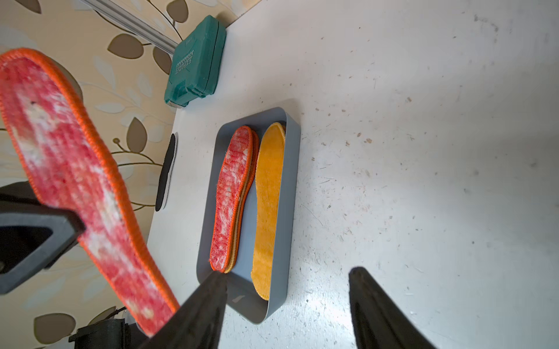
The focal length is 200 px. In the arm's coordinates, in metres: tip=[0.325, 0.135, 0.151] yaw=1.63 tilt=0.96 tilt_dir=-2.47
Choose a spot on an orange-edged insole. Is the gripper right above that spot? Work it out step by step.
Orange-edged insole: at (68, 164)
Spot straight below the gripper: (375, 255)
Offset right in the picture ≈ -0.123 m
Offset up in the picture ≈ 0.061 m
Picture right, in the arm's axes = (cos(yaw), sin(yaw)) = (cos(1.63), sin(1.63)) = (-0.059, 0.998)
Picture up, in the arm's axes = (-sin(yaw), cos(yaw)) = (-0.998, -0.059)
Move = offset right * picture right + offset up * picture up = -0.123 * (-0.059, 0.998) + 0.061 * (-0.998, -0.059) = (-0.054, -0.126) m
New position = tip + move = (0.325, 0.135) + (-0.054, -0.126) = (0.271, 0.009) m
Length of the move = sqrt((-0.054)^2 + (-0.126)^2) = 0.137 m
Lined up (within 0.02 m)? 0.137 >= 0.02, so no
